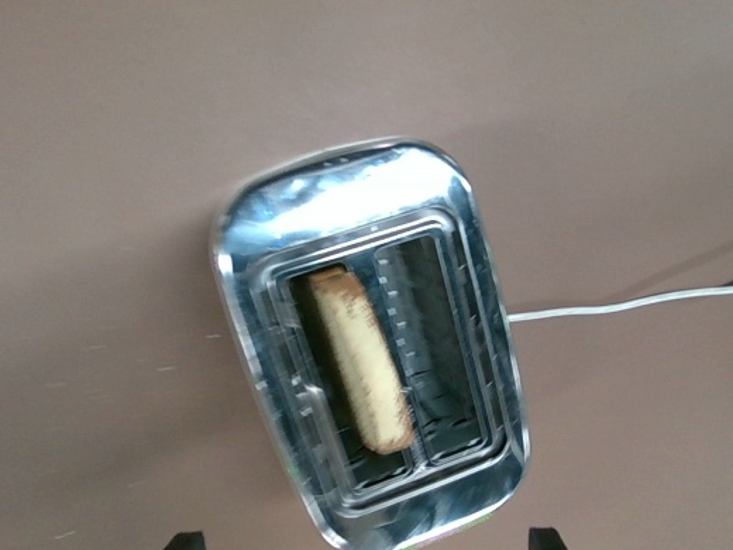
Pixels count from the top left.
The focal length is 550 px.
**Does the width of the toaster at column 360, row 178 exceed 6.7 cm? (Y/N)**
Y

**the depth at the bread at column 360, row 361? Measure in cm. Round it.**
31 cm

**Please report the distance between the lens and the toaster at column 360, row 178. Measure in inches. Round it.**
12 in

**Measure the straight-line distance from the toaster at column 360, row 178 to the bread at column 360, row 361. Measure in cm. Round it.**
10 cm

